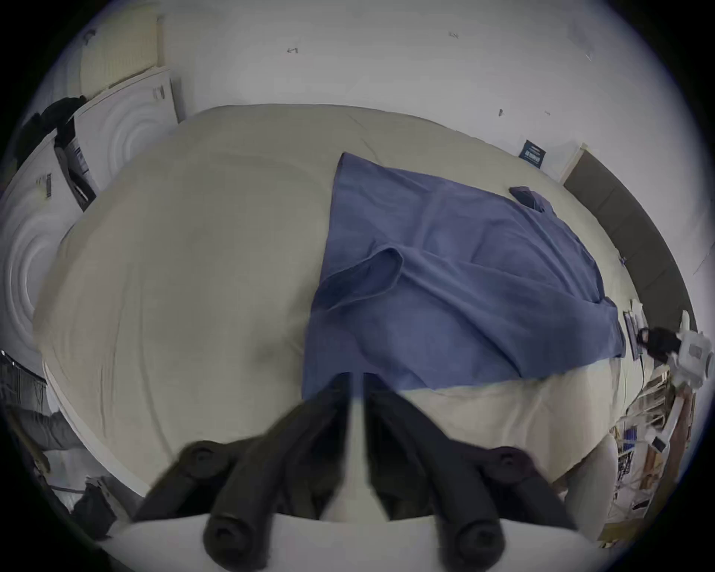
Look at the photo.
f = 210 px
If I'm looking through this camera, how far away is point (375,339)? Point (375,339) sits about 183 millimetres away.
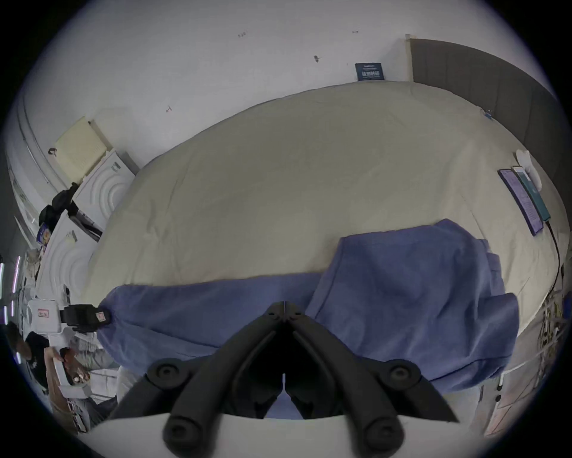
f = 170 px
If I'm looking through this camera, how far away is point (359,322)? Point (359,322) sits about 143 millimetres away.
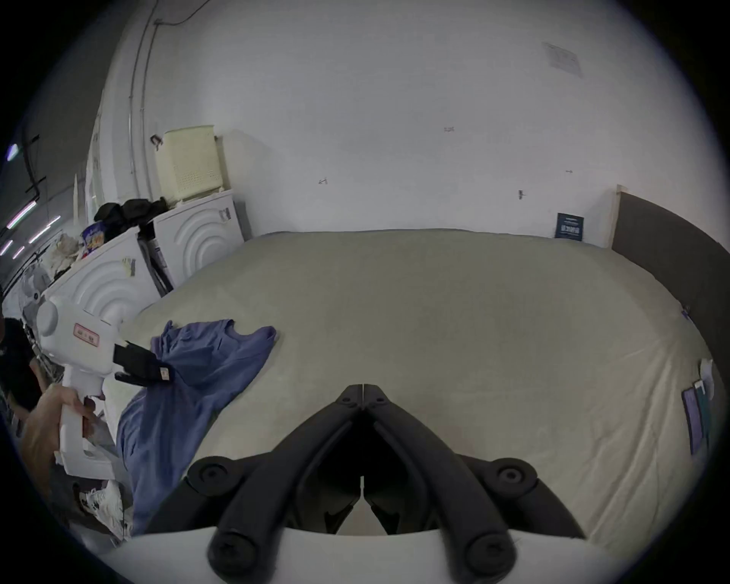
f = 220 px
If I'm looking through this camera, how far away is point (205,439)? Point (205,439) sits about 212 millimetres away.
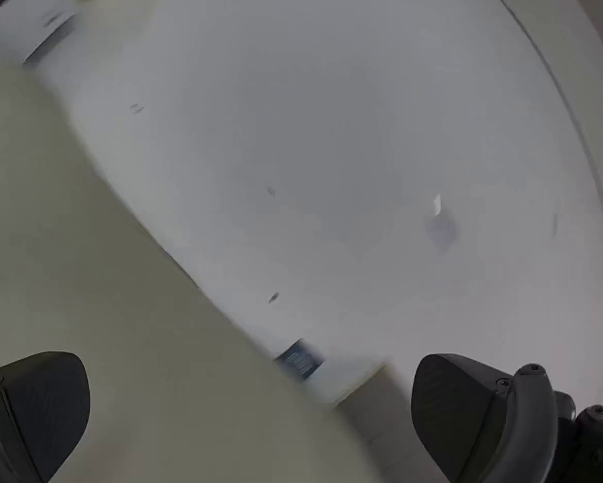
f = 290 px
If I'm looking through this camera, how far away is point (63,334)? Point (63,334) sits about 319 millimetres away.
